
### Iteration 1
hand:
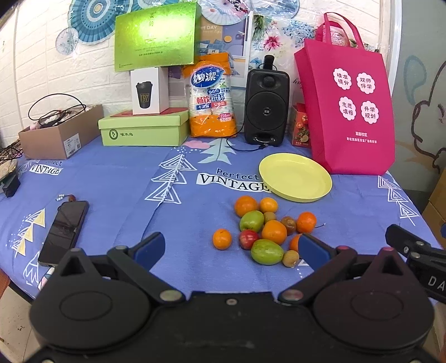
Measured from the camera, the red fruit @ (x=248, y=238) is 31.9 cm away.
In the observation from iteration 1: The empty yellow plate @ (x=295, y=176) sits 50.5 cm from the camera.

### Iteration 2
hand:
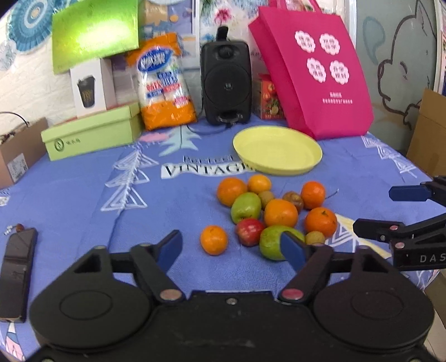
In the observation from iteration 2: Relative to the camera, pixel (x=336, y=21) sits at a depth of 45.4 cm.
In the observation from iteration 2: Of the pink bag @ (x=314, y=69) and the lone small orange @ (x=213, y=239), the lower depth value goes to the lone small orange.

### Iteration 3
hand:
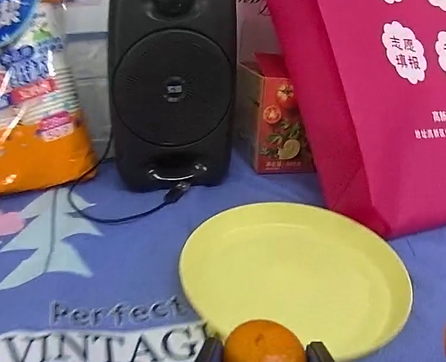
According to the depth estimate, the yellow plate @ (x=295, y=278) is 34.6 cm from the camera.

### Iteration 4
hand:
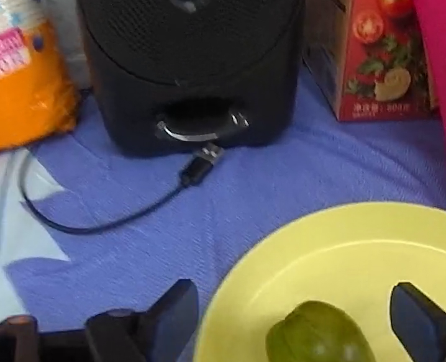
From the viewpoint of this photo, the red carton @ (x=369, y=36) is 26.8 cm away.
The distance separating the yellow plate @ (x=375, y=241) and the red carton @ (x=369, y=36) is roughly 12.8 cm.
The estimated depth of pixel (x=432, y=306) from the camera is 11.3 cm.
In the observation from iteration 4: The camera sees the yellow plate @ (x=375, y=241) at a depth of 23.2 cm.

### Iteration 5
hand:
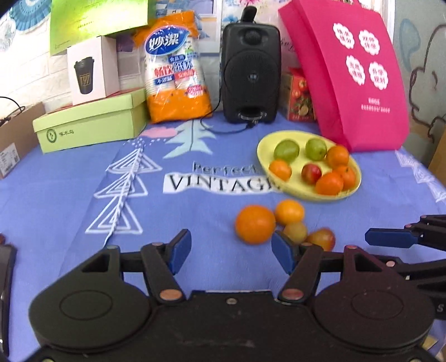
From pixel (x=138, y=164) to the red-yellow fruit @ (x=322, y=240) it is 29.8 cm.

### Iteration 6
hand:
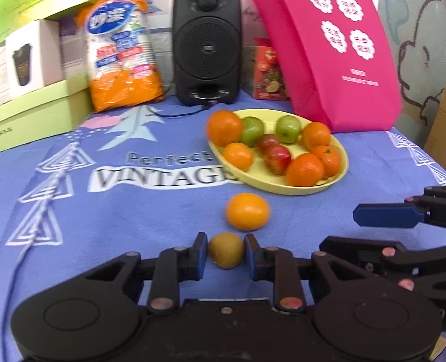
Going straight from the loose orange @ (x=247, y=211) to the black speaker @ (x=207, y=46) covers 30.6 cm.
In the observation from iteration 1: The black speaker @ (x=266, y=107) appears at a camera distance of 56.6 cm.
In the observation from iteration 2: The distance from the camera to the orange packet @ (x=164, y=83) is 48.8 cm.
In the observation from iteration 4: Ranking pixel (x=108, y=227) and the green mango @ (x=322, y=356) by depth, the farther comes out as pixel (x=108, y=227).
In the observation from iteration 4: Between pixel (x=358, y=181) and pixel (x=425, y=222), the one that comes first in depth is pixel (x=425, y=222).
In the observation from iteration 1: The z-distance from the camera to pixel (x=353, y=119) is 51.3 cm.
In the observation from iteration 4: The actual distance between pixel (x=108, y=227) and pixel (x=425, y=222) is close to 17.0 cm.
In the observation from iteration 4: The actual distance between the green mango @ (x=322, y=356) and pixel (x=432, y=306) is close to 6.0 cm.
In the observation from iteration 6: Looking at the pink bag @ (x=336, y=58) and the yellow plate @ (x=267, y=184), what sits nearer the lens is the yellow plate.
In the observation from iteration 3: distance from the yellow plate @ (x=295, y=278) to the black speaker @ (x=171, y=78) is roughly 22.1 cm
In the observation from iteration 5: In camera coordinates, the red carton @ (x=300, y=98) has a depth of 44.0 cm.
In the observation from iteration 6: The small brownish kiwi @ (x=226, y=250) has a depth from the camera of 14.1 cm.
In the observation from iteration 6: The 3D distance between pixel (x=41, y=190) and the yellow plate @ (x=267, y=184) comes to 26.4 cm.
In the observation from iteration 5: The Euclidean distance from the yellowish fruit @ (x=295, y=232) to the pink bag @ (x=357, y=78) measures 39.1 cm.
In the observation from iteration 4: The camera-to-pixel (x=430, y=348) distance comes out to 10.0 cm.
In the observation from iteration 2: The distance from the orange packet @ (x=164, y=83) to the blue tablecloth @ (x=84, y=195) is 35.1 cm.
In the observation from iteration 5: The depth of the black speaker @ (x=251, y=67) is 38.0 cm.
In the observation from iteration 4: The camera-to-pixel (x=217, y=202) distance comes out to 26.2 cm.
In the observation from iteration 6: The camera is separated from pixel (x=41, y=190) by 20.0 cm.
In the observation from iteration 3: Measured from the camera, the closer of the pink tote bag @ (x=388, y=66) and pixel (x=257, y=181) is the pink tote bag @ (x=388, y=66).
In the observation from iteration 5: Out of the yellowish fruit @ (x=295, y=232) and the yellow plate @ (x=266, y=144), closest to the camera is the yellowish fruit.
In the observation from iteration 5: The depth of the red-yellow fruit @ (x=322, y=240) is 19.2 cm.
